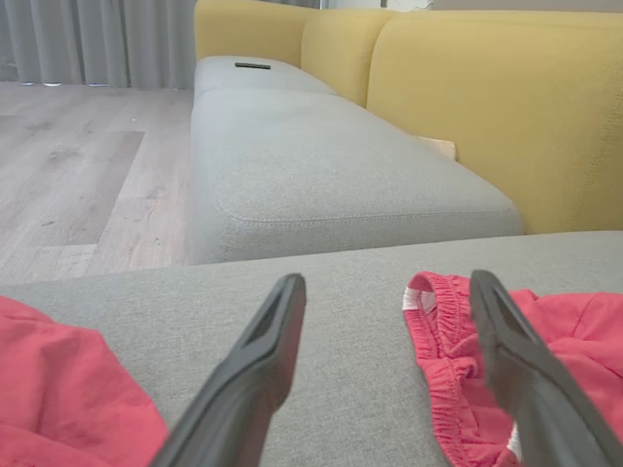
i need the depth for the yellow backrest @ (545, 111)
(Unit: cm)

71.9cm

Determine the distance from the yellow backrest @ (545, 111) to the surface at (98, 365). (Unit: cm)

78.6cm

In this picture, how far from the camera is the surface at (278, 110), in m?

1.095m

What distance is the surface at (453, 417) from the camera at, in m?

0.212m

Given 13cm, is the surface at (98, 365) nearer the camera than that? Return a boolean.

false

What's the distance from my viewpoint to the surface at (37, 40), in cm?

312.2cm

